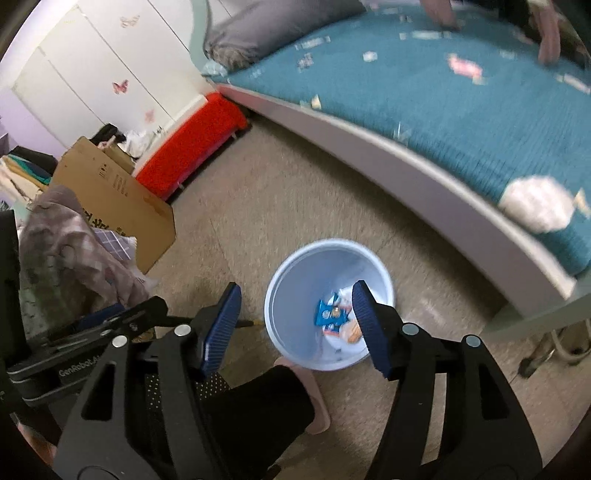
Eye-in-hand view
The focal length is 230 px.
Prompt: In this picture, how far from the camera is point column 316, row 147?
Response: 101.4 cm

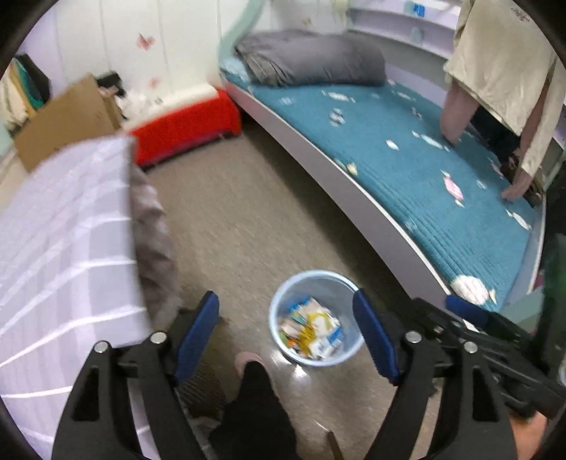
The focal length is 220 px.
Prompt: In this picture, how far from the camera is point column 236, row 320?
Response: 74.3 cm

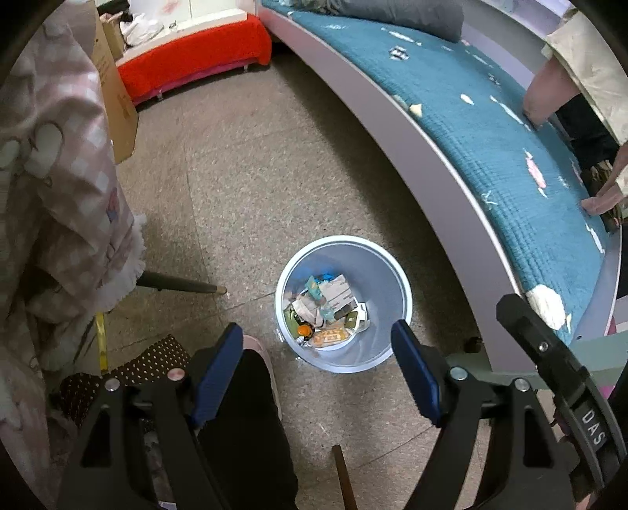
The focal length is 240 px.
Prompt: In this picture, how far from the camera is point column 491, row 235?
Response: 32.2 cm

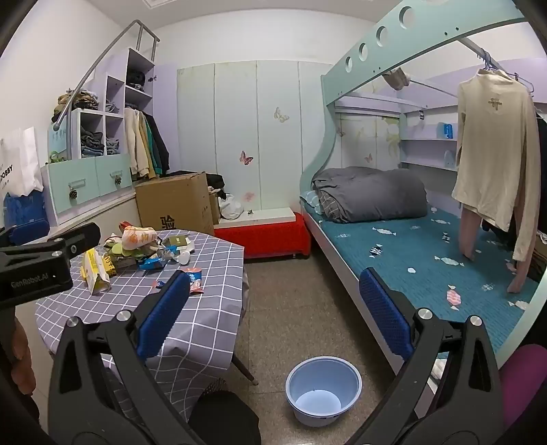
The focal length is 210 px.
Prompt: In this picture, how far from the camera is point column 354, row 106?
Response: 176.4 cm

